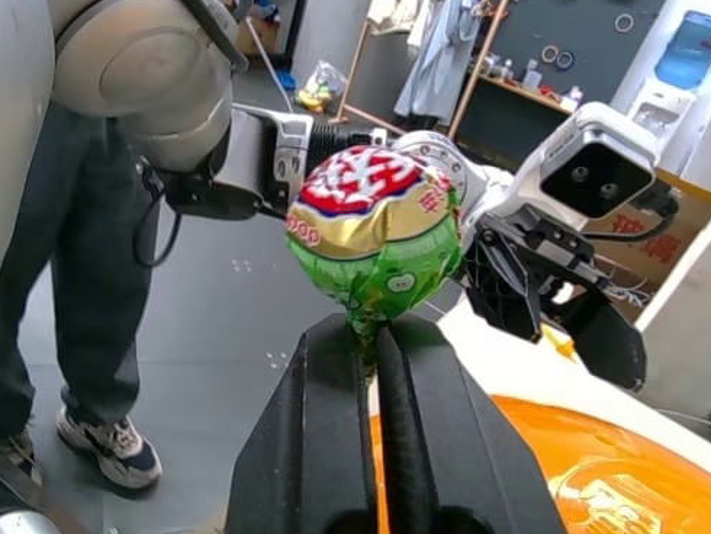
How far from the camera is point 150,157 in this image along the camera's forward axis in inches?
12.96

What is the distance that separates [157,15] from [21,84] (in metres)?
0.061

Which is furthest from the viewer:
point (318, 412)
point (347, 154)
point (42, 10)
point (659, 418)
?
point (659, 418)

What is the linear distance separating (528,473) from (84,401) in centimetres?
111.2

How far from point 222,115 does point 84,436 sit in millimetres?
975

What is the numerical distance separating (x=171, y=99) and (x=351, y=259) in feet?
0.744

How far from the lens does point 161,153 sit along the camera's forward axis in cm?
31.8

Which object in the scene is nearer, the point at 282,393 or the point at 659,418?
the point at 282,393

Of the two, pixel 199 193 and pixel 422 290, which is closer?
pixel 422 290

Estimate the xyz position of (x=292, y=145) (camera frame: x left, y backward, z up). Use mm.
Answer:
(39, -357, 75)

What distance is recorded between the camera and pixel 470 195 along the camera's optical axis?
316 millimetres

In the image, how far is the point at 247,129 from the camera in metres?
0.350

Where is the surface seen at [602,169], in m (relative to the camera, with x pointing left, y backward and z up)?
(-0.112, -0.264, 0.045)

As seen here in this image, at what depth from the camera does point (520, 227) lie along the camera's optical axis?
0.284m

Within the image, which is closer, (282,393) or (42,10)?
(282,393)

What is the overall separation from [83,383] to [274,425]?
1.063 m

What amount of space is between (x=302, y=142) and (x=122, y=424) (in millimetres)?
926

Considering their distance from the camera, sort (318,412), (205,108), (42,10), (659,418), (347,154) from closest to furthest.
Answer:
1. (318,412)
2. (347,154)
3. (42,10)
4. (205,108)
5. (659,418)

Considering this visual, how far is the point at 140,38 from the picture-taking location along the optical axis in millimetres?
236

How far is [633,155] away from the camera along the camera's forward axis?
0.859 ft

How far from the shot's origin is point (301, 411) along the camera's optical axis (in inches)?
2.79

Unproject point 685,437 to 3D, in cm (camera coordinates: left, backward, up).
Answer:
(-35.7, -62.0, -18.4)

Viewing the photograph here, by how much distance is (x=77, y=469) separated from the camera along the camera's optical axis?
1091 mm
